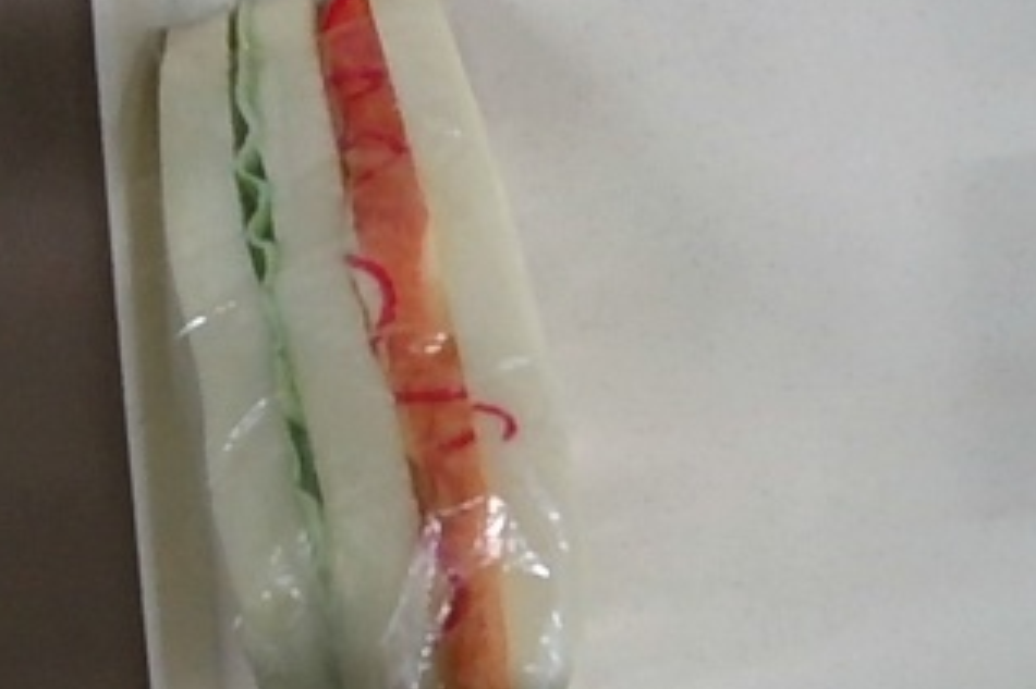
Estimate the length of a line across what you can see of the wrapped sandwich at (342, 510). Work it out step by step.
Real span ≈ 4.6 cm
Edge pixels: (217, 534), (567, 467)
Apparent span = √((567 − 217)² + (534 − 467)²) = 356 px
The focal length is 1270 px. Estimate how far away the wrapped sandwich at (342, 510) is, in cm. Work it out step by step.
Depth = focal length × real span / apparent span = 1270 × 4.6 / 356 = 16.4 cm
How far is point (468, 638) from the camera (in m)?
0.151
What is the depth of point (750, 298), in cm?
24.4
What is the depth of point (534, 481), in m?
0.158
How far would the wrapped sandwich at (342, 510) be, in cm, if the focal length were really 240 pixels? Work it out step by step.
Depth = focal length × real span / apparent span = 240 × 4.6 / 356 = 3.1 cm
